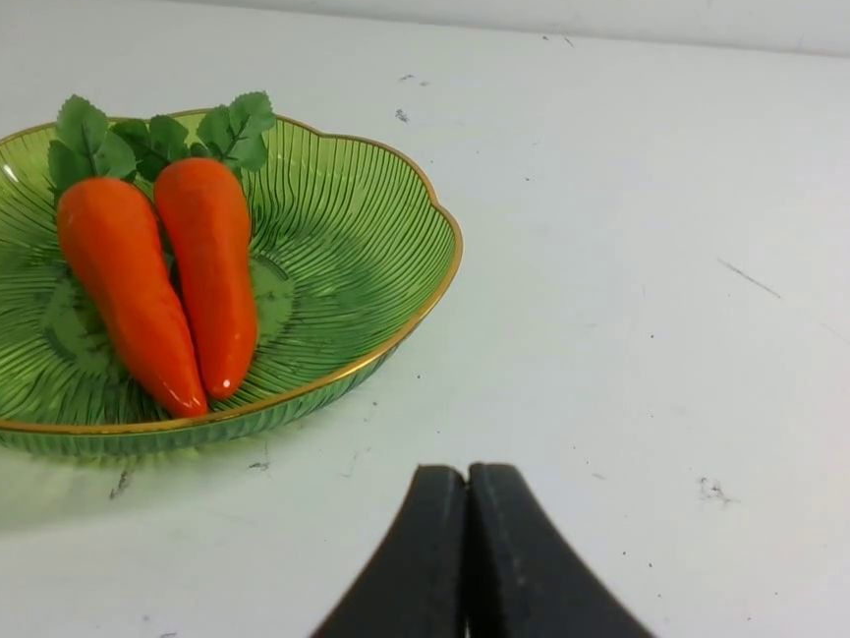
Query: How long would a straight line from the carrots seen at (129, 275) to the green plate seen at (360, 216) be?
A) 12 cm B) 19 cm C) 8 cm D) 30 cm
Result: A
Query: Ignore everything else; how wide is the carrots seen at (129, 275)?
A) 6 cm B) 3 cm
Result: B
Query: Give the depth of the carrots seen at (129, 275) relative to the camera.
A) 36 cm B) 64 cm
Result: A
Query: Depth of the green plate seen at (360, 216) from the viewer?
A) 7 cm B) 24 cm C) 13 cm D) 44 cm
Result: D
